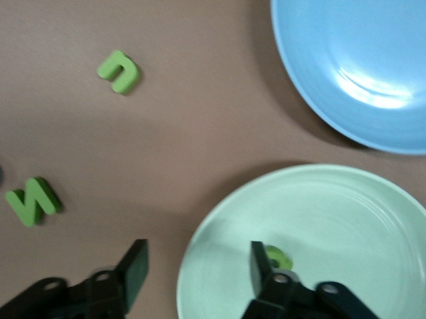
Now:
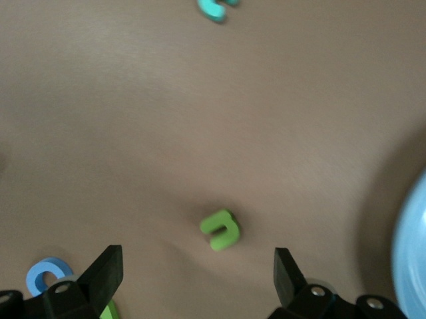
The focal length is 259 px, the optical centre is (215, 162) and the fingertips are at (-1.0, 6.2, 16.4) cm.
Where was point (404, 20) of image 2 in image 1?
out of view
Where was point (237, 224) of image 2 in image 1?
[133, 63]
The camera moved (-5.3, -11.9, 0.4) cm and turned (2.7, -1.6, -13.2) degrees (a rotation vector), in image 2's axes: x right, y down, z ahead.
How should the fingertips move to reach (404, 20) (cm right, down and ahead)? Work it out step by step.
Same point in image 1: out of view, so can't triangulate
Depth by eye ≈ 17.6 cm
Right of the camera ≈ 13.0 cm
Down from the camera ≈ -9.7 cm
Offset = (right, down, depth) - fingertips = (13.0, -9.7, 17.6) - (-1.0, 6.2, 16.4) = (14.0, -15.9, 1.2) cm
Is that point where the fingertips would close? no
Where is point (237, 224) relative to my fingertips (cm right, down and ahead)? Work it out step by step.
Same point in image 1: (133, 63)
Lens distortion: small
Corrected for the turn = (133, 63) rotated by (-2.7, 1.6, 13.2) degrees = (165, 63)
Disparity in y = 63 - 224 = -161 px
Pixels from centre = 63 - 162 = -99 px
Depth = (focal length * move down - pixels from centre * move ahead) / disparity = (259 * (-11.9) - (-99) * 0.4) / (-161) = (-3082.1 - (-39.6)) / (-161) = -3042.5 / (-161) = 18.9 cm
Right of the camera = (x - centre x) * depth / focal length = (237 - 215) * 18.9 / 259 = 1.6 cm
Down from the camera = (y - centre y) * depth / focal length = (224 - 162) * 18.9 / 259 = 4.5 cm
Offset = (right, down, depth) - fingertips = (1.6, 4.5, 18.9) - (-1.0, 6.2, 16.4) = (2.6, -1.7, 2.5) cm
Is that point where the fingertips would close? no
